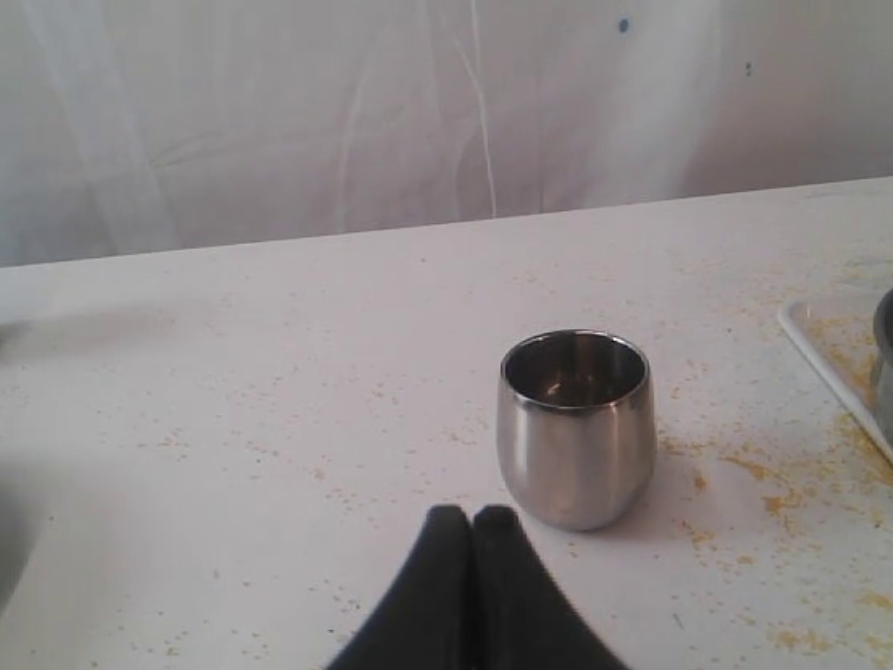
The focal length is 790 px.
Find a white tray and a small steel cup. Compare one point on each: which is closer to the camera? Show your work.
White tray: pixel (829, 330), depth ≈ 51.1 cm
Small steel cup: pixel (575, 388), depth ≈ 39.1 cm
Depths: 39.1 < 51.1
Closer: small steel cup
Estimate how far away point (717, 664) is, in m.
0.304
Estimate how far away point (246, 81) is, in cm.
73.0
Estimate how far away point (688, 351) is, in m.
0.501
